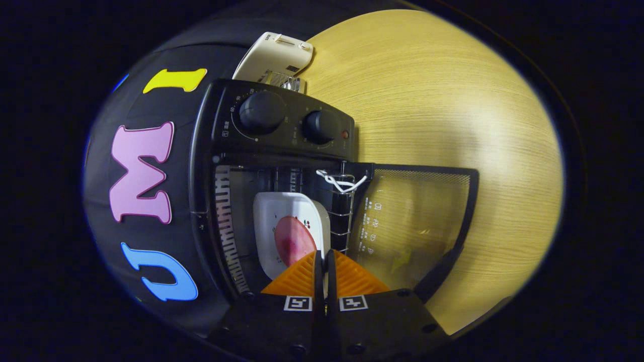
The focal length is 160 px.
Pixel column 440, row 244 sits 4.9 inches from the camera.
The range offset of pixel column 414, row 174 beyond pixel column 272, row 105 is 2.3 inches.
Comparing how far pixel column 198, row 133 and pixel column 438, row 91 are from the camera, the nearer is pixel column 198, row 133.
The scene depth at pixel column 442, row 245 is 4.8 inches.
Pixel column 457, row 194 appears at a camera distance of 4.7 inches.
